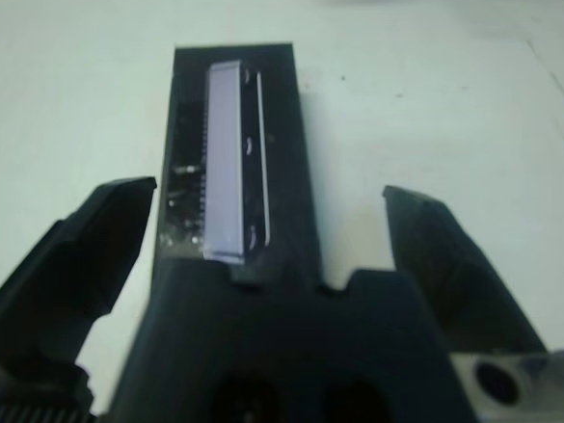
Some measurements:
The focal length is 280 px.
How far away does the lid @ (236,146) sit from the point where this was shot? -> 118 mm
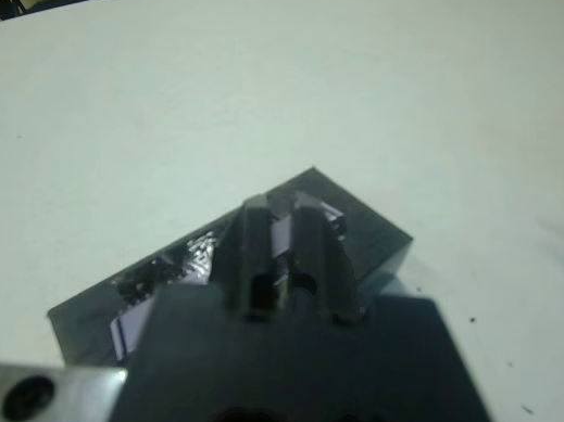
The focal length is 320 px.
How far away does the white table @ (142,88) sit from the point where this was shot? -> 225 mm
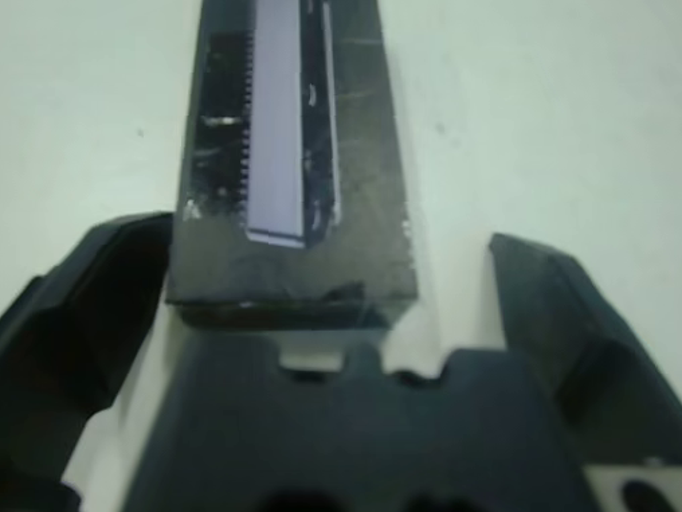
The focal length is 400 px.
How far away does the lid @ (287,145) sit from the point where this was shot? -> 103 mm
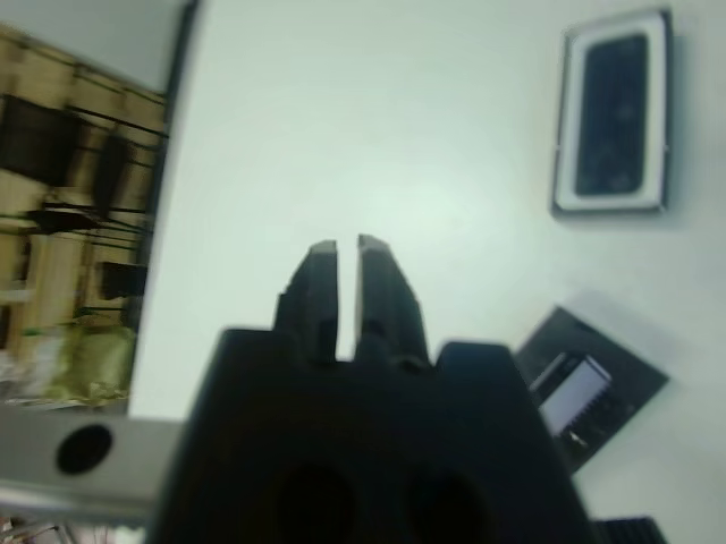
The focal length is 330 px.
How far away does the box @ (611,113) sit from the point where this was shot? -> 168 mm
